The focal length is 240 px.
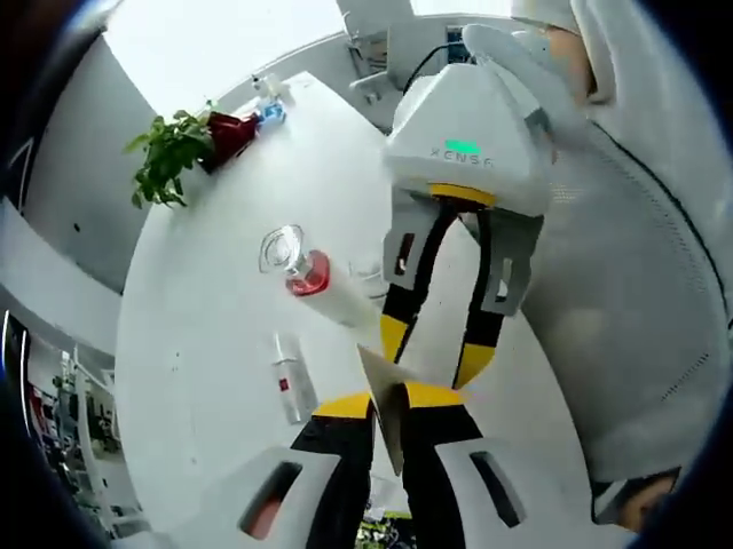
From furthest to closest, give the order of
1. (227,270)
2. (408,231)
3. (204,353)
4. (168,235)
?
(168,235) > (227,270) > (204,353) > (408,231)

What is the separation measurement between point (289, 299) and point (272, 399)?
6.00 inches

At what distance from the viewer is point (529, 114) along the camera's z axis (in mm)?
50

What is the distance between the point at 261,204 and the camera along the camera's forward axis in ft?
1.588

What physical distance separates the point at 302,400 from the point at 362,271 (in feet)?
0.603

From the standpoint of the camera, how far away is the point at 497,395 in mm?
217

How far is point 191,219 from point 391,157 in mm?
785

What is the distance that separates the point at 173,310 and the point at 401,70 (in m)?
1.661

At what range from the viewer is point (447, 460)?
0.047 meters

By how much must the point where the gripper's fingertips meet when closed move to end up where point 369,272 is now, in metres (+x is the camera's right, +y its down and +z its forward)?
(0.001, -0.052, 0.069)

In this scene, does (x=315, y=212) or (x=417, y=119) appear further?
(x=315, y=212)

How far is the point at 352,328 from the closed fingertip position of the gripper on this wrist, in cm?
18.0

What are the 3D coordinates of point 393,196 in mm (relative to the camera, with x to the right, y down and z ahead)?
(14, -48, 143)

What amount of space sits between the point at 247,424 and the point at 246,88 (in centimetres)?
230.7

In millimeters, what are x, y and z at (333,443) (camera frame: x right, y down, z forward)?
(-11, 52, 61)

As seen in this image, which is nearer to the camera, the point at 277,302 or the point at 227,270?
the point at 277,302

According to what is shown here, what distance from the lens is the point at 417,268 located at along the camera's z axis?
0.147 metres

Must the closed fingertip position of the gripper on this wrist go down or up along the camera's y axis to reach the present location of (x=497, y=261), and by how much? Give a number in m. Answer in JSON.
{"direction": "up", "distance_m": 0.058}

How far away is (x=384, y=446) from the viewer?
22.5 cm

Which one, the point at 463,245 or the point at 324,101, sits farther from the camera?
the point at 324,101

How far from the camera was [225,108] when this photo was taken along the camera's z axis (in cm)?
144.1

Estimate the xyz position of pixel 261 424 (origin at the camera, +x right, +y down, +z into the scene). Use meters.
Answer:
(-0.155, 0.214, 0.270)

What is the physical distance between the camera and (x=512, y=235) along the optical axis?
113 millimetres

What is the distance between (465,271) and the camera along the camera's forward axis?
0.962ft

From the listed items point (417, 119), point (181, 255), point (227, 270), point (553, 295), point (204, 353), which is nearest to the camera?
point (417, 119)

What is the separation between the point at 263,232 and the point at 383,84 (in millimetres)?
1525

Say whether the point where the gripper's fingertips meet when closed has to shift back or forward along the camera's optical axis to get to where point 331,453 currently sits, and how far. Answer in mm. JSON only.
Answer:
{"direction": "back", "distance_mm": 69}
